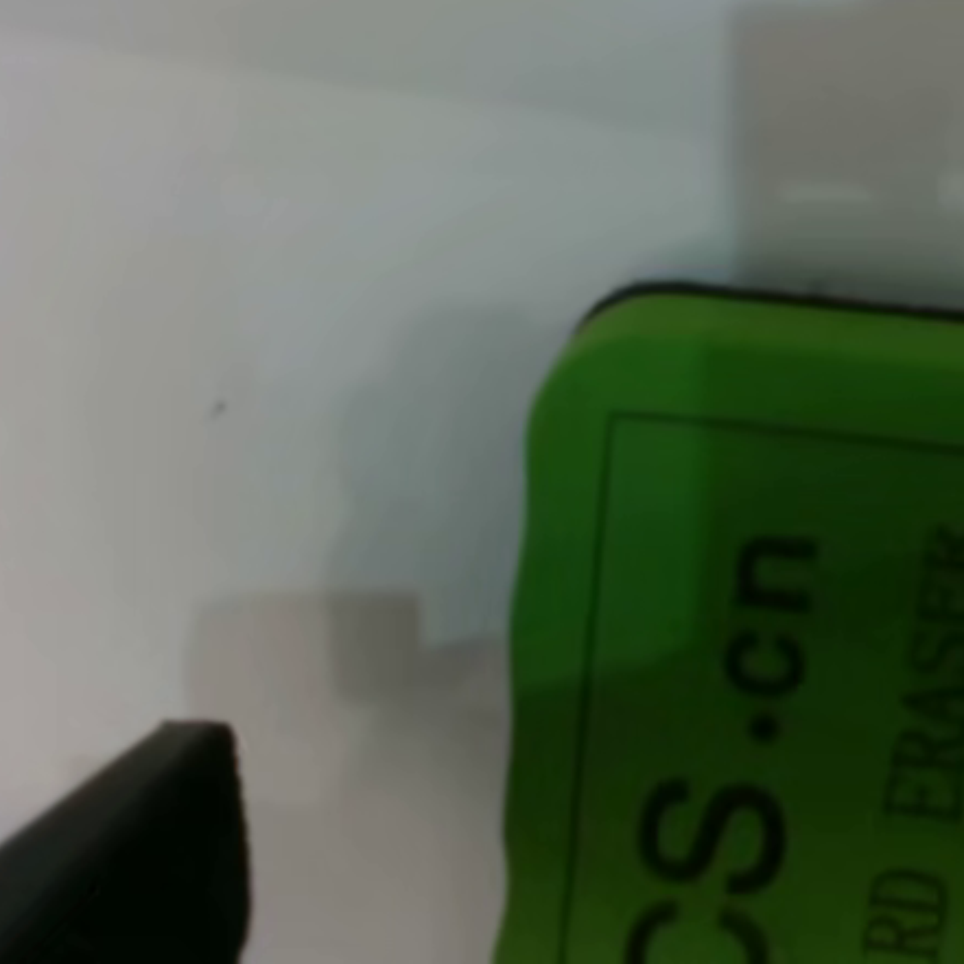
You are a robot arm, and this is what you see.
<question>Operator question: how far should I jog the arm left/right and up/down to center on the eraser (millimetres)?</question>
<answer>Right 17mm, then up 9mm</answer>
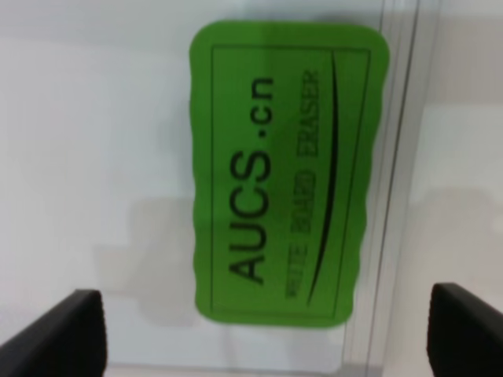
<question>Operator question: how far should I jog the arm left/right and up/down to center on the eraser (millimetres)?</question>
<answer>Right 11mm, then up 13mm</answer>
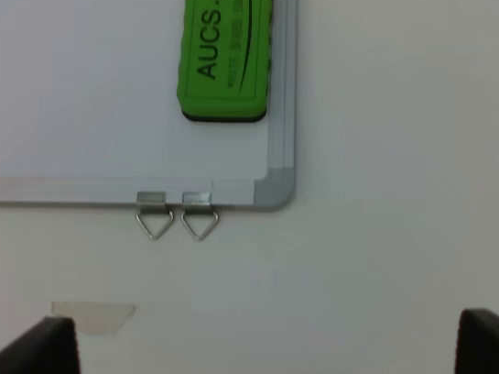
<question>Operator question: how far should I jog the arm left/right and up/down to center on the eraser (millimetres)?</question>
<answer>Left 12mm, then up 23mm</answer>
